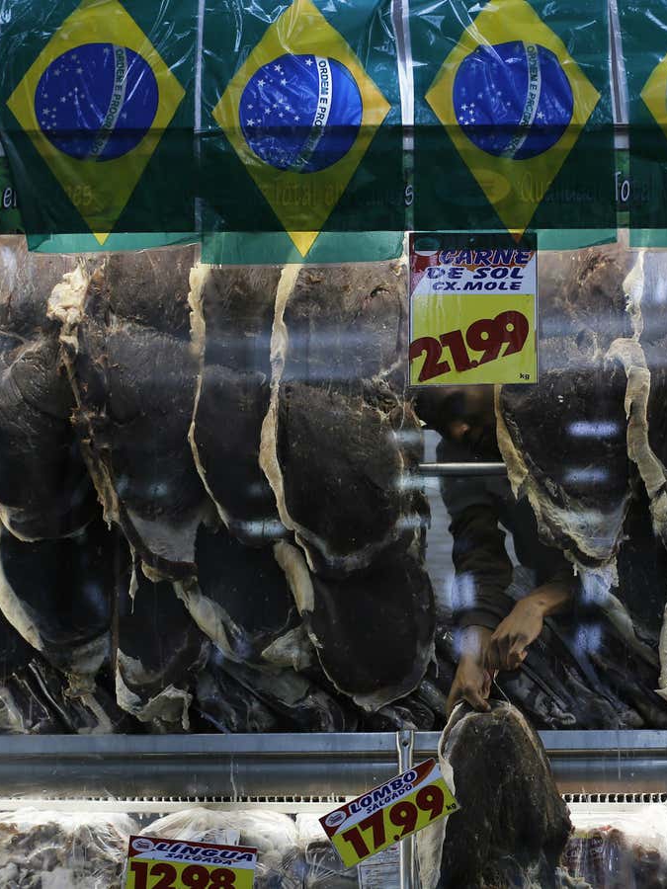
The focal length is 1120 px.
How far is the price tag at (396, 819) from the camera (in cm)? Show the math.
Edges: (327, 838), (451, 769)
Real size ~ 30.3 cm
Size in pixels = sqrt((451 - 327)**2 + (838 - 769)**2) = 142 px
Depth = focal length * real size / size in pixels = 1120 * 30.3 / 142 = 239.0 cm
